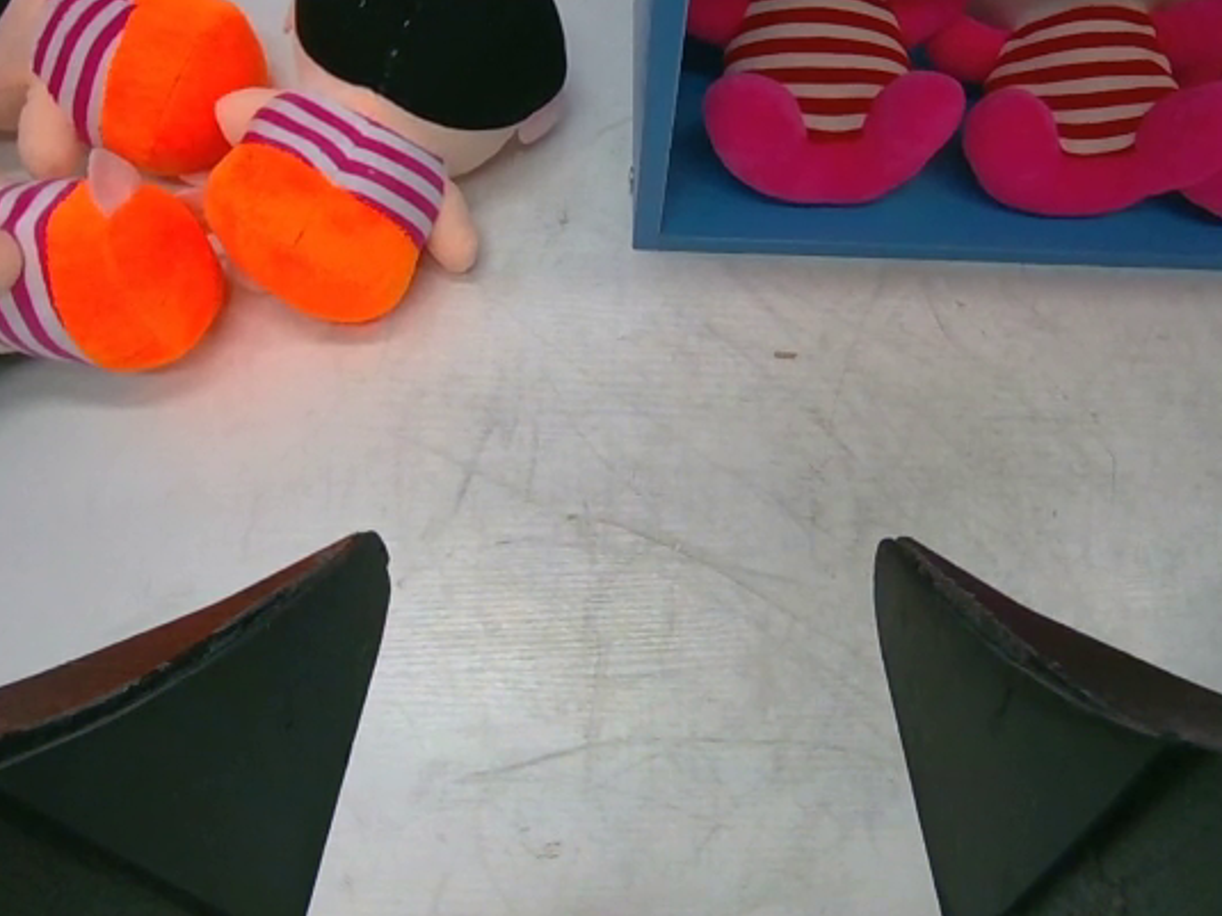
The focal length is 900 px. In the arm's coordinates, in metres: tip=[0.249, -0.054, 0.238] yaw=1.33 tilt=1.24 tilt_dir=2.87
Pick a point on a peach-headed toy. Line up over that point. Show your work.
Peach-headed toy: pixel (62, 51)
Going straight down, the gripper lands at: (610, 688)
Error right in the image ~ -0.235 m
Error up in the image ~ 0.242 m
Image right, in the arm's axes = (cos(yaw), sin(yaw)) = (cos(1.33), sin(1.33)) = (0.238, 0.971)
Image up, in the arm's axes = (-sin(yaw), cos(yaw)) = (-0.971, 0.238)
Move = error right * image right + error up * image up = -0.235 * (0.238, 0.971) + 0.242 * (-0.971, 0.238) = (-0.291, -0.171) m
Goal = tip + move = (0.249, -0.054) + (-0.291, -0.171) = (-0.042, -0.225) m
Length of the move = sqrt((-0.291)**2 + (-0.171)**2) = 0.338 m
Lined up before the move (within 0.02 m)? 0.338 >= 0.02, so no
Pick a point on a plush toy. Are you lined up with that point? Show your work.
Plush toy: pixel (1104, 23)
Going straight down, the gripper lands at: (610, 688)
Error right in the image ~ 0.201 m
Error up in the image ~ 0.272 m
Image right, in the arm's axes = (cos(yaw), sin(yaw)) = (cos(1.33), sin(1.33)) = (0.238, 0.971)
Image up, in the arm's axes = (-sin(yaw), cos(yaw)) = (-0.971, 0.238)
Move = error right * image right + error up * image up = 0.201 * (0.238, 0.971) + 0.272 * (-0.971, 0.238) = (-0.216, 0.260) m
Goal = tip + move = (0.249, -0.054) + (-0.216, 0.260) = (0.033, 0.206) m
Length of the move = sqrt((-0.216)**2 + 0.260**2) = 0.338 m
Lined up (within 0.02 m)? 0.338 >= 0.02, so no
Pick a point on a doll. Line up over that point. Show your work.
Doll: pixel (83, 270)
Going straight down, the gripper lands at: (610, 688)
Error right in the image ~ -0.195 m
Error up in the image ~ 0.132 m
Image right, in the arm's axes = (cos(yaw), sin(yaw)) = (cos(1.33), sin(1.33)) = (0.238, 0.971)
Image up, in the arm's axes = (-sin(yaw), cos(yaw)) = (-0.971, 0.238)
Move = error right * image right + error up * image up = -0.195 * (0.238, 0.971) + 0.132 * (-0.971, 0.238) = (-0.175, -0.158) m
Goal = tip + move = (0.249, -0.054) + (-0.175, -0.158) = (0.074, -0.212) m
Length of the move = sqrt((-0.175)**2 + (-0.158)**2) = 0.236 m
Lined up before the move (within 0.02 m)? 0.236 >= 0.02, so no
